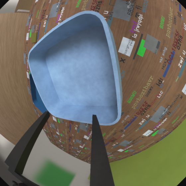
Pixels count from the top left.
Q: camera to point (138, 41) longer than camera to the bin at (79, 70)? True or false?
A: false
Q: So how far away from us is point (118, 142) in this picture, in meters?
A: about 0.360 meters
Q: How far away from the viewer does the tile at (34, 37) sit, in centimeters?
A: about 22.6 centimeters
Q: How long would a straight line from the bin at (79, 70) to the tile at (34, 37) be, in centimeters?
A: about 30.2 centimeters
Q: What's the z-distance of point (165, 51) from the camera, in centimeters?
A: about 12.0 centimeters
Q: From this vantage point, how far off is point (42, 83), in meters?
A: about 0.260 meters
